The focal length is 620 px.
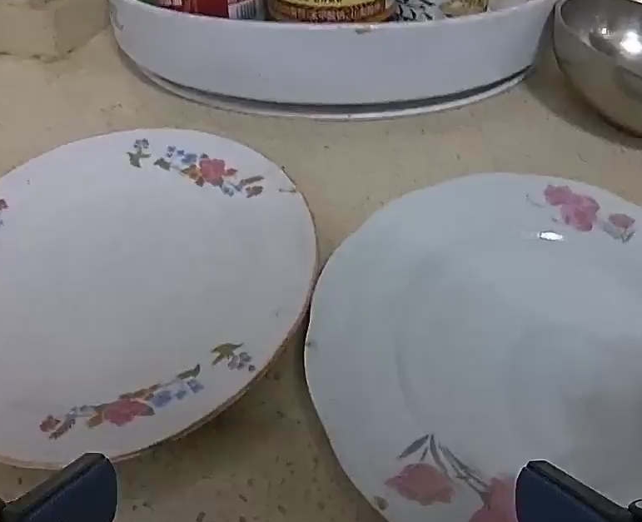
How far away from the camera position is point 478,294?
9.05 inches

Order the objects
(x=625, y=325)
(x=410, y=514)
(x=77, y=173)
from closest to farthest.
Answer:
(x=410, y=514) → (x=625, y=325) → (x=77, y=173)

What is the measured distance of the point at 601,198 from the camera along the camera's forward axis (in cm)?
25.6

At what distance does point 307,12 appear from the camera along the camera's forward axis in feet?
0.926

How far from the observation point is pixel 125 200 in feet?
0.902

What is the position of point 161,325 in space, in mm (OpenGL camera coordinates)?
(-61, -24, -232)

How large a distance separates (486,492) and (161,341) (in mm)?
127

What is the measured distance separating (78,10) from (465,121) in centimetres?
27.7

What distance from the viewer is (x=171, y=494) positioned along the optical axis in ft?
0.613

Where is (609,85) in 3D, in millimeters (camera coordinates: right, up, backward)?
(145, 92, -284)

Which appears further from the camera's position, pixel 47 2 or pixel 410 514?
pixel 47 2

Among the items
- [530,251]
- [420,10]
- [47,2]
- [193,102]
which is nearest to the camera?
[530,251]

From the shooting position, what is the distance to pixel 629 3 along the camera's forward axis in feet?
1.085

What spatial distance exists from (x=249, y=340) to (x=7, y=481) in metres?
0.101

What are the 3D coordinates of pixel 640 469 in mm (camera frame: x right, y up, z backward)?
(106, -67, -178)

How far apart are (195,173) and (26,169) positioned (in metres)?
0.088

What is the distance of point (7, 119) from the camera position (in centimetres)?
34.5

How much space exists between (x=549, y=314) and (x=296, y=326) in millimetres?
95

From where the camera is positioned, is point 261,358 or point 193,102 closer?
point 261,358

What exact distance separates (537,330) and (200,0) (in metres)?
0.221

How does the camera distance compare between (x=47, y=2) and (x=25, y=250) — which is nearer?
(x=25, y=250)

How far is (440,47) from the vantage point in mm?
289

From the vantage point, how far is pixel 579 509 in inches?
3.87
